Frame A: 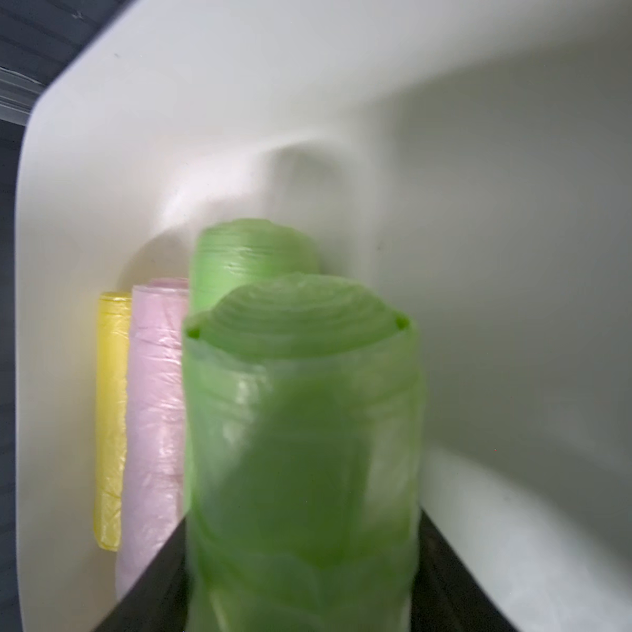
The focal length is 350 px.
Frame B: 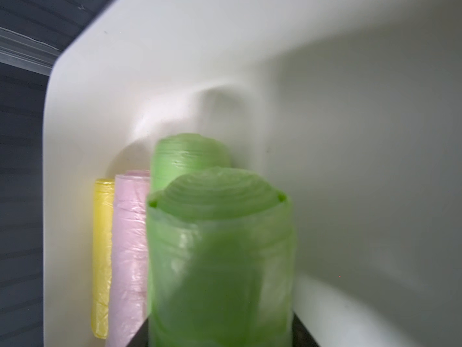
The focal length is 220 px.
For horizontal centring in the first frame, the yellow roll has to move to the right.
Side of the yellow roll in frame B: left.
